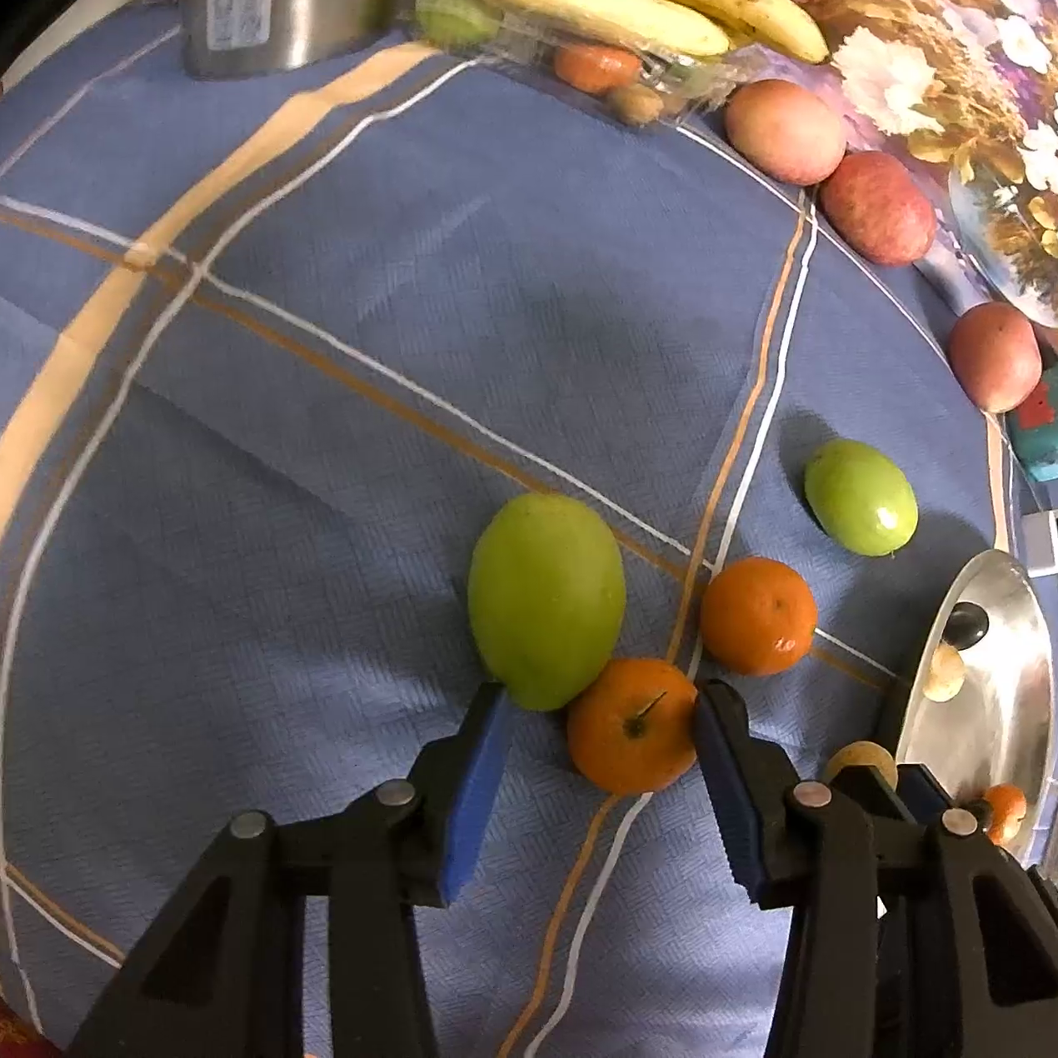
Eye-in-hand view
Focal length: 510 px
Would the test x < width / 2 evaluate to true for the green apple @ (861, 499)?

No

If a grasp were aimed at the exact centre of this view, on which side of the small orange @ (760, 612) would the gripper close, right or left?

Left

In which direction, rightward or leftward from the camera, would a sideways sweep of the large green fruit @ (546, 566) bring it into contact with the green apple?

Rightward

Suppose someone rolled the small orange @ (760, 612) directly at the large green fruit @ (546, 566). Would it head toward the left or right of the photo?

Left

